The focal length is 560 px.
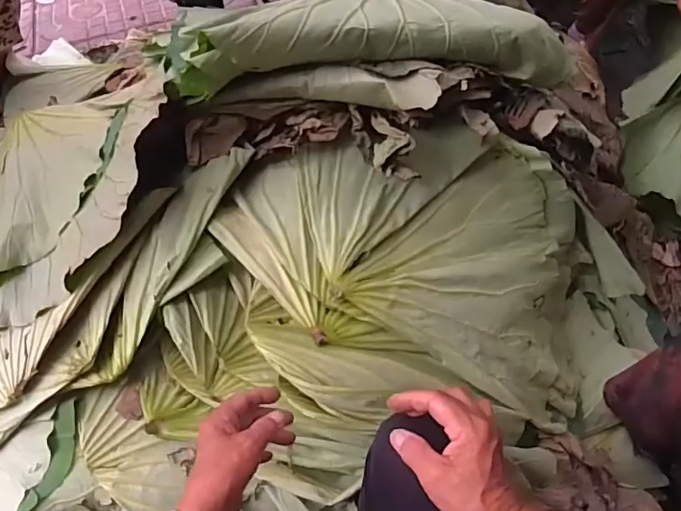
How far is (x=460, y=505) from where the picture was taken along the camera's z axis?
360 millimetres

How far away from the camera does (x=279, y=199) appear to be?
0.714 m

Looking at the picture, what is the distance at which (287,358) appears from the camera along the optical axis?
0.601m

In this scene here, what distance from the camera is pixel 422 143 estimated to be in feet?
2.358

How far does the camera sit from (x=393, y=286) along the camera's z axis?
25.06 inches

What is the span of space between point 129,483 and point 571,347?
2.228ft

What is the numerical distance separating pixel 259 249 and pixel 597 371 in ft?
1.830

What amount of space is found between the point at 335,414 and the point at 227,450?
0.639 feet

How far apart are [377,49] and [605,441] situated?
66.7 cm

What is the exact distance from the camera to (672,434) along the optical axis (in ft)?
1.954

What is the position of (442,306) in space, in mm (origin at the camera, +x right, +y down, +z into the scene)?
(125, 60, 669)

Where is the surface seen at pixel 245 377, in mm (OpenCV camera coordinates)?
(-114, 147, 653)

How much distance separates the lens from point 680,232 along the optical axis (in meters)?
1.121

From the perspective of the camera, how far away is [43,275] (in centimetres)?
69.3

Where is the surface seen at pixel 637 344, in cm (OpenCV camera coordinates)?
(61.2, 16.1, 100.7)

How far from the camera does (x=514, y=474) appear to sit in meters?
0.553
